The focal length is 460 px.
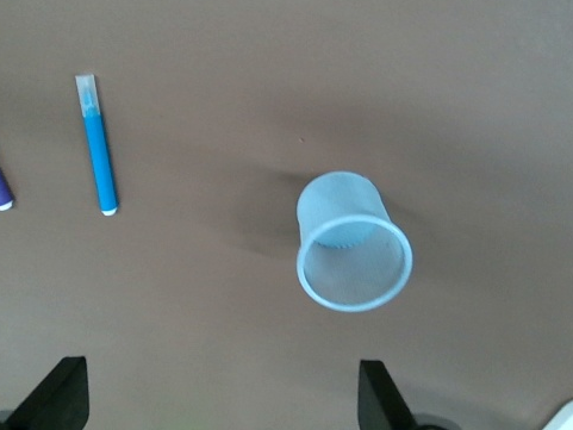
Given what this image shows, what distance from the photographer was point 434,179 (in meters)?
0.441

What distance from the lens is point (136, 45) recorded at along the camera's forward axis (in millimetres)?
378

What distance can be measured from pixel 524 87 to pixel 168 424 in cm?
55.4

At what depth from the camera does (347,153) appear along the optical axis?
427mm

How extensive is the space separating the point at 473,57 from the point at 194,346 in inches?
16.17

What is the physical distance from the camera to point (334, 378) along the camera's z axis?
556 millimetres

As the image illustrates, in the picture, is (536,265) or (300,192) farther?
(536,265)

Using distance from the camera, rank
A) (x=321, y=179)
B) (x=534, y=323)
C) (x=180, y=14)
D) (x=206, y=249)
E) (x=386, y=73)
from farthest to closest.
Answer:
(x=534, y=323) > (x=206, y=249) > (x=321, y=179) > (x=386, y=73) > (x=180, y=14)

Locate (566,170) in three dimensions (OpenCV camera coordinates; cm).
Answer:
(26.0, -4.1, 44.1)

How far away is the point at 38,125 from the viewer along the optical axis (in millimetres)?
407

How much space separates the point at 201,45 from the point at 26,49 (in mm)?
151

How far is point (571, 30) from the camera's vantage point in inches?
15.10

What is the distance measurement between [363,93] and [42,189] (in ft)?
1.045

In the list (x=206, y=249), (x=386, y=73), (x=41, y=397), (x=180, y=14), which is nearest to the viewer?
(x=41, y=397)

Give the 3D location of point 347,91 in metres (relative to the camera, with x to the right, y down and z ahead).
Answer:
(0.052, -0.108, 0.401)

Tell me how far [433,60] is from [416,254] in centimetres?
19.2

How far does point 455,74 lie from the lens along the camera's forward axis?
39.7cm

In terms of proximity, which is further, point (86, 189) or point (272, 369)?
point (272, 369)

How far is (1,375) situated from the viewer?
1.795 ft

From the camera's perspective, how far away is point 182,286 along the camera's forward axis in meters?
0.492

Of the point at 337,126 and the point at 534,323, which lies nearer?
the point at 337,126

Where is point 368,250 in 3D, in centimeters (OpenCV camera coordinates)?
(7.7, 3.4, 44.4)

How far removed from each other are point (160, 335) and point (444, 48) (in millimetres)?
413
